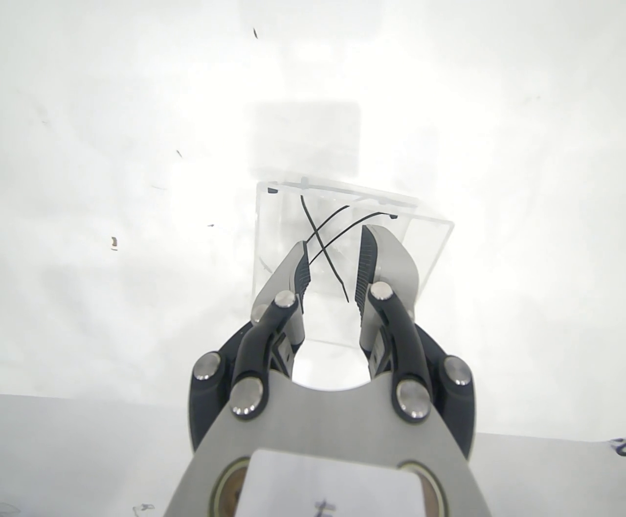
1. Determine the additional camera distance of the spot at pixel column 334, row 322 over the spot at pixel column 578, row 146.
2.6 inches.
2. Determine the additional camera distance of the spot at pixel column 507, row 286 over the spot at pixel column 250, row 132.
1.5 inches.
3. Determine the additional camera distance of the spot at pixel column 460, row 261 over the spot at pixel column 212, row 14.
2.1 inches.
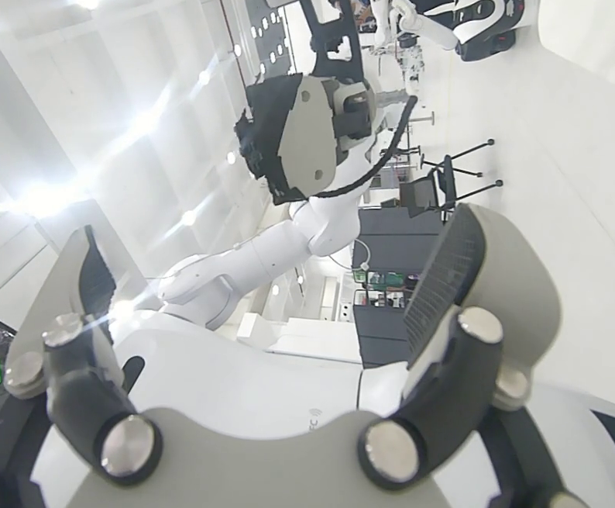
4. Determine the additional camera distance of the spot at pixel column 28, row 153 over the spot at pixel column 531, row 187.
41.6 inches.
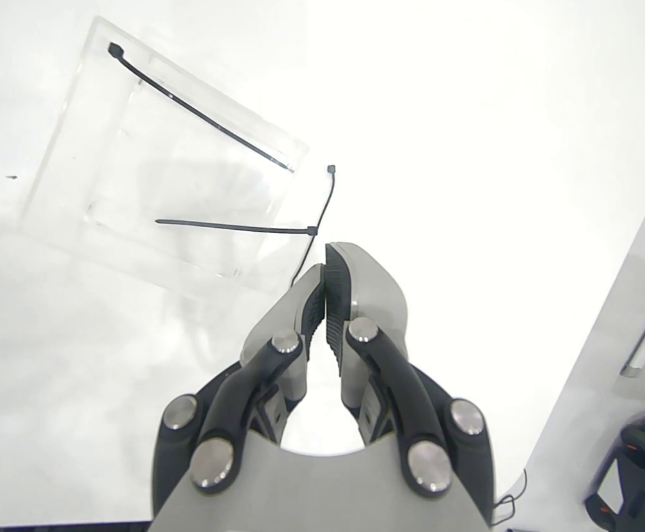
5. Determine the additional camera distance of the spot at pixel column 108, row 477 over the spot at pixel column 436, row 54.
1.1 inches.
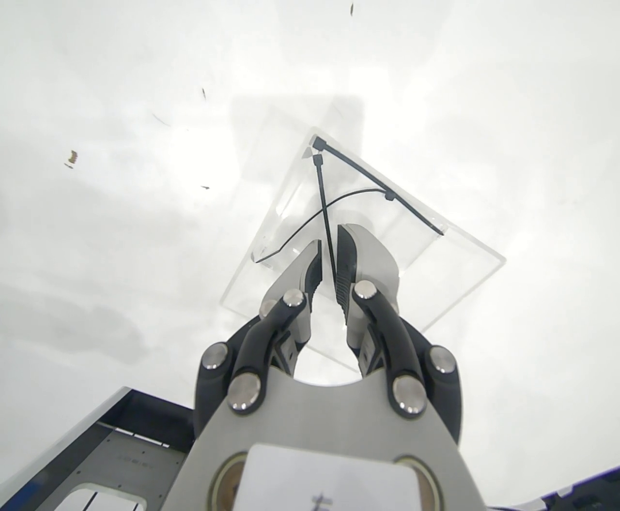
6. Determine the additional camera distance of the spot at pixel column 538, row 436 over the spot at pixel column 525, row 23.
4.5 inches.
